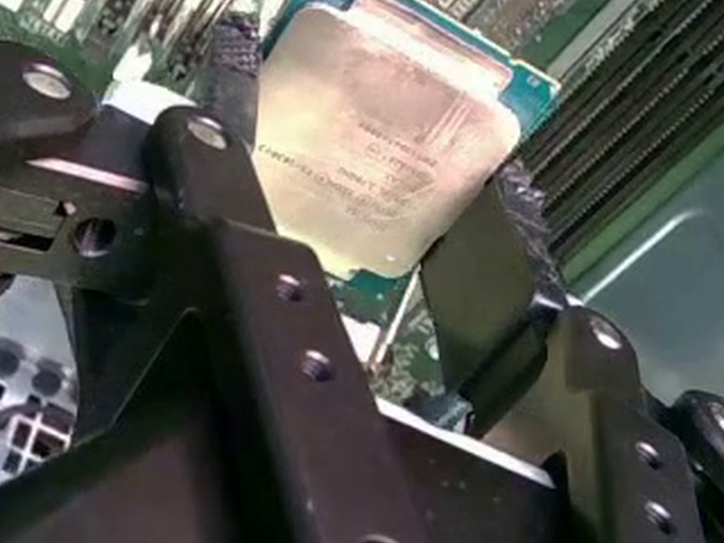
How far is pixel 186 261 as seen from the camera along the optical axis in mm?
92

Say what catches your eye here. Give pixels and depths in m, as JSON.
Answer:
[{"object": "cpu", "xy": [401, 111], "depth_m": 0.142}]

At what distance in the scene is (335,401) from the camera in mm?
77

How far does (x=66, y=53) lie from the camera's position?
23.0cm

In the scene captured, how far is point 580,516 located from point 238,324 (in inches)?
1.50

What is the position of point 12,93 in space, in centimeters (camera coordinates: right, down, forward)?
(-3.9, -2.0, 9.6)

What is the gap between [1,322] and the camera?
1.000 feet

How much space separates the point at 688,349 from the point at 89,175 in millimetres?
180

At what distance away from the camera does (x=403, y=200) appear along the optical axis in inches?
5.99

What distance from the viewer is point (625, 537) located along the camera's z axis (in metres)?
0.08

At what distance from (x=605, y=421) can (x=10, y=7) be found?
188 millimetres

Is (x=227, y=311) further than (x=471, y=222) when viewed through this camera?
No

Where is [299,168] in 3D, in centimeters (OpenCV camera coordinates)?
(-1.0, -1.7, 14.7)

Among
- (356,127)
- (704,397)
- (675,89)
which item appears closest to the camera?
(704,397)

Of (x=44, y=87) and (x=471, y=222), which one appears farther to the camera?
(x=471, y=222)

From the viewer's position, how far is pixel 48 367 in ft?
1.04

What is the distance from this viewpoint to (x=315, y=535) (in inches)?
2.50

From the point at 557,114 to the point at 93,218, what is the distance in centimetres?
16.7
